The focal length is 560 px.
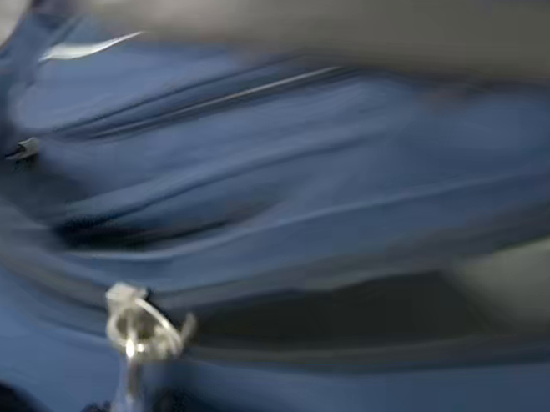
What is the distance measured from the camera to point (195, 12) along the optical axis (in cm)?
6.0

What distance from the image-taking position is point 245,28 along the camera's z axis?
0.062m

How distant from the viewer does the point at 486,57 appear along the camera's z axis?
70mm

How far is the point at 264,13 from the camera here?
0.203ft

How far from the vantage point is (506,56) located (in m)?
0.070

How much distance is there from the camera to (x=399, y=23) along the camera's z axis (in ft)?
0.218

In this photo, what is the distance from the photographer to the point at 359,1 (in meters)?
0.065

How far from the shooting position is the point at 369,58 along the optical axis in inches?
2.64
